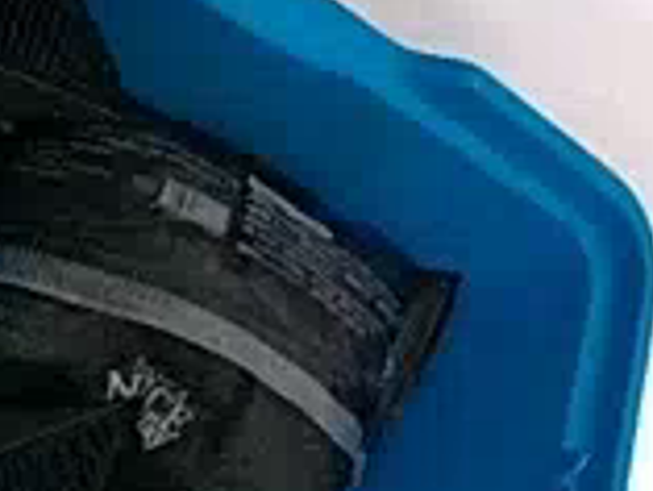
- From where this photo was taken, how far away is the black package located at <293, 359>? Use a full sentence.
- The depth of the black package located at <293, 359> is 7.9 inches.
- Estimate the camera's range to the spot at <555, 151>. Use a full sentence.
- From the viewpoint of this photo, the spot at <555, 151> is 7.6 inches away.
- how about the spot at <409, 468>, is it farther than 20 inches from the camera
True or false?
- false
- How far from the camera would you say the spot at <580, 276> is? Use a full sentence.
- By my estimate, the spot at <580, 276> is 8.4 inches from the camera.
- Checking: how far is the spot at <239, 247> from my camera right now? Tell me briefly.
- The spot at <239, 247> is at a depth of 7.8 inches.
